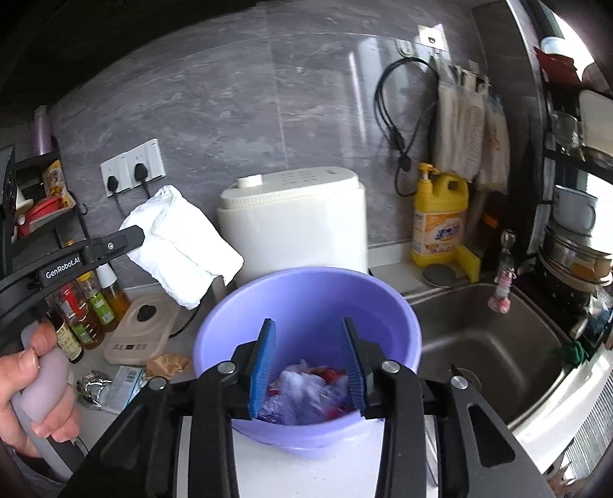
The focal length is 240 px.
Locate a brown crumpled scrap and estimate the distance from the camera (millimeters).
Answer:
(168, 363), 331 millimeters

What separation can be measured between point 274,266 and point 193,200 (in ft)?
0.979

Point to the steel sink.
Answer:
(478, 344)

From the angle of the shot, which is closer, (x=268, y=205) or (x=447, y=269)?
(x=268, y=205)

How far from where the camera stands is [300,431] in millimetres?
114

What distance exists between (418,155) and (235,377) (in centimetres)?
54.8

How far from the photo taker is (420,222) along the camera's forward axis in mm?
472

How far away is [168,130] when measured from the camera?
0.369 m

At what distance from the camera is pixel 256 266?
28.6 cm

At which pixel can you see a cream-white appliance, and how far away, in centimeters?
[295,222], 26.2 centimeters

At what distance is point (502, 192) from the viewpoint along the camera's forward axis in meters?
0.422

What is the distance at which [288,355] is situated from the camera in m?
0.317

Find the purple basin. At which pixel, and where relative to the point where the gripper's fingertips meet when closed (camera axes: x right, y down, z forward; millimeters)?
(398,318), offset (84, 15, 73)

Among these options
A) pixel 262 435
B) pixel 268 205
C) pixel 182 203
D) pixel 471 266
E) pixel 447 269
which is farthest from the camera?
pixel 447 269

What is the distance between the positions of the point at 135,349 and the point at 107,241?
1.197ft

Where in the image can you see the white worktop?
[306,475]

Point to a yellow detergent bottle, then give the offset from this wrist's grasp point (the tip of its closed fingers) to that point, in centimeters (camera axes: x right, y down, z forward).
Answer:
(440, 218), offset (29.4, -13.4, 32.4)

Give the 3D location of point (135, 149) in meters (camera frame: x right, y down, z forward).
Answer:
(-0.371, -0.245, 0.364)

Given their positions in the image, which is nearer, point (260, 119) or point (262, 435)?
point (262, 435)

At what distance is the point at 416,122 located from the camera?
0.418 m

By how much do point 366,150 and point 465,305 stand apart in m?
0.424

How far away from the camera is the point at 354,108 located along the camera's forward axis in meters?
0.403

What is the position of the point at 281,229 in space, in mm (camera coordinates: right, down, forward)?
(-28, -38, 264)
